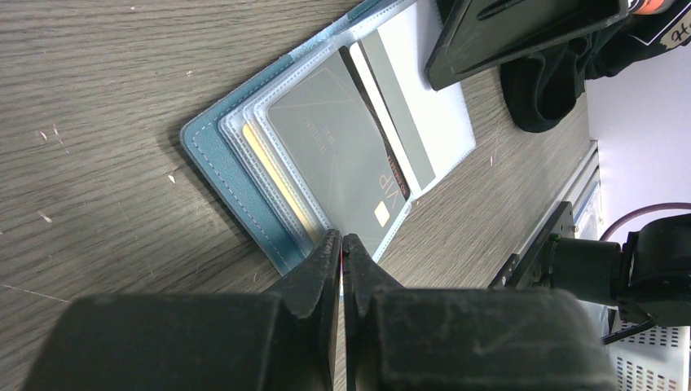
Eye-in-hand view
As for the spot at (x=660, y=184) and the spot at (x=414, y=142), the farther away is the spot at (x=660, y=184).
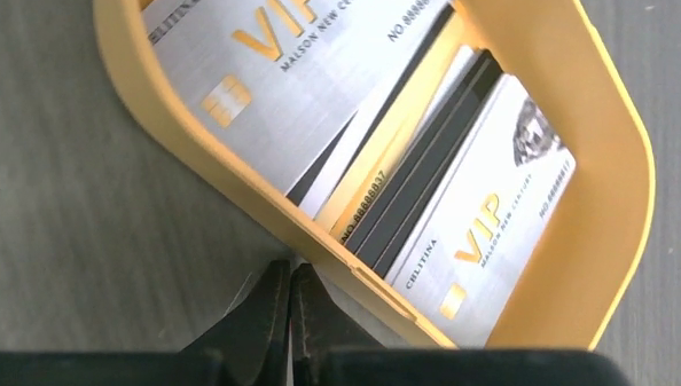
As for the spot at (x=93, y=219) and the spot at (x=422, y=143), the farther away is the spot at (x=422, y=143).
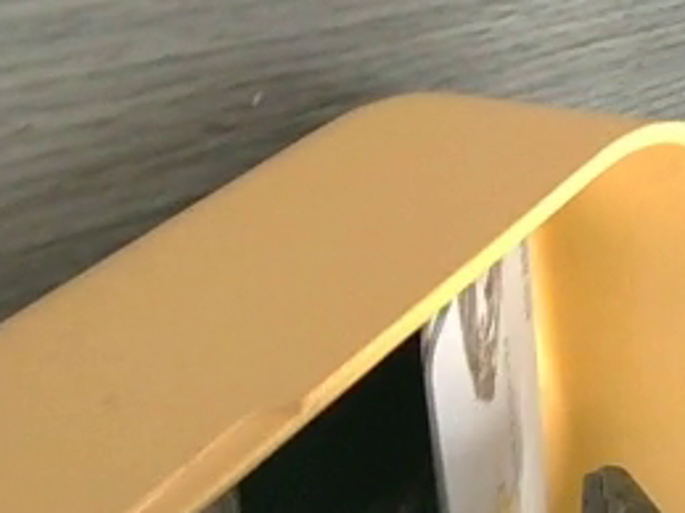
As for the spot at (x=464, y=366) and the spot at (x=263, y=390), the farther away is the spot at (x=464, y=366).
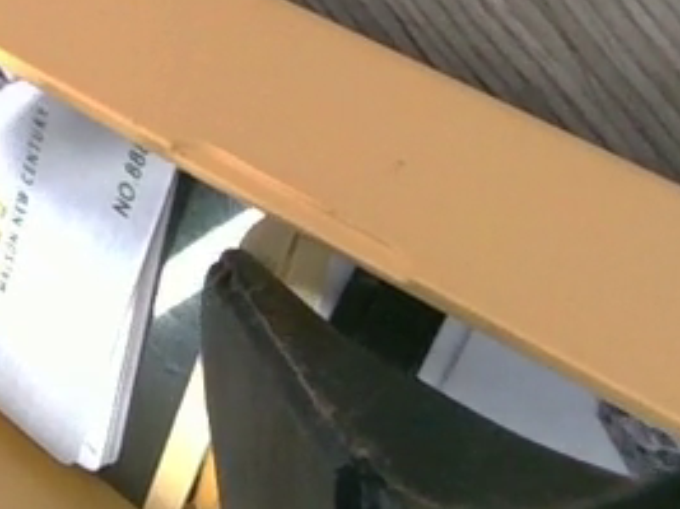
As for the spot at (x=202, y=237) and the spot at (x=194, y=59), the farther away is the spot at (x=202, y=237).
